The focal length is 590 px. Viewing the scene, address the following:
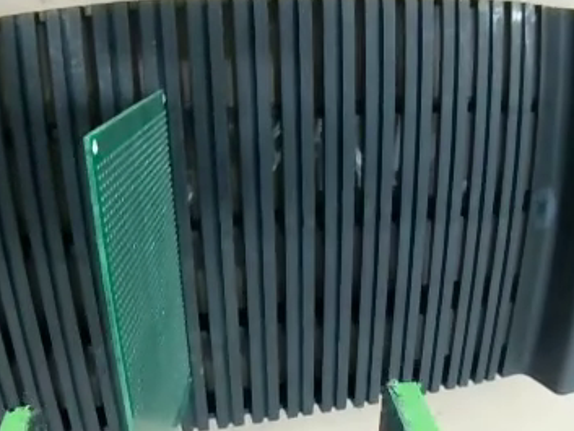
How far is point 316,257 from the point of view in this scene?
23.1 centimetres

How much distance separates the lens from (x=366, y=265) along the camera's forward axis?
234 millimetres

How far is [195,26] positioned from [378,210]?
0.10m

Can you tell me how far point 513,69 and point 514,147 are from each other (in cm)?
3.2

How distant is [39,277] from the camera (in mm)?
204

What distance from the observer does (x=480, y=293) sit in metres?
0.25

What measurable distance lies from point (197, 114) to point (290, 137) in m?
0.03

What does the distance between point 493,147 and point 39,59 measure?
0.575 ft

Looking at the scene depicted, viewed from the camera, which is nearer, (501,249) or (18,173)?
(18,173)

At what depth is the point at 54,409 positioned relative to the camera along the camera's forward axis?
22.2 cm

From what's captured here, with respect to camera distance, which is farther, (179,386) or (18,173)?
(179,386)

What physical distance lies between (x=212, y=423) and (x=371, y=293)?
0.09m

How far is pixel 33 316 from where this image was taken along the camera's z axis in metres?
0.21

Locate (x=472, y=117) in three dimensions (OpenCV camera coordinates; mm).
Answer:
(74, -40, 227)

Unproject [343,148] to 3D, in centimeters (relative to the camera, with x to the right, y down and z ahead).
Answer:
(2.1, -2.5, 21.7)

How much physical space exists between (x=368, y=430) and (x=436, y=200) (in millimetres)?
133

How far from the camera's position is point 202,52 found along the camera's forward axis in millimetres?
194

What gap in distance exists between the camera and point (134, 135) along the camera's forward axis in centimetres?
15.8

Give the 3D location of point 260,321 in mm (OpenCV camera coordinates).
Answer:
(-10, 42, 235)

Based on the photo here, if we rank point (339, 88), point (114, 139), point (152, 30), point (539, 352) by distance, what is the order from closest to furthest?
point (114, 139), point (152, 30), point (339, 88), point (539, 352)

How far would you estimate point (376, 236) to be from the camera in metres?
0.23

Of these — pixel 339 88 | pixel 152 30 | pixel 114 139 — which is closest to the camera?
pixel 114 139

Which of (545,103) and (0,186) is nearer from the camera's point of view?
(0,186)
